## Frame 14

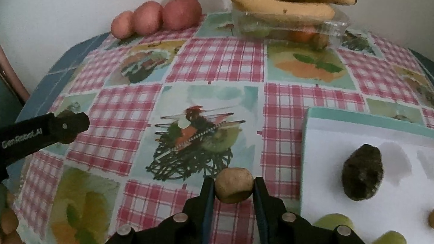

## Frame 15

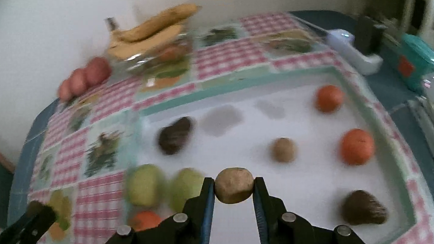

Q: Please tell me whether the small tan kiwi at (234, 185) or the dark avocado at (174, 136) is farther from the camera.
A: the dark avocado
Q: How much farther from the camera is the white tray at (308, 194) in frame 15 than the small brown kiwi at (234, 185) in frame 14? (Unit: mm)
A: 63mm
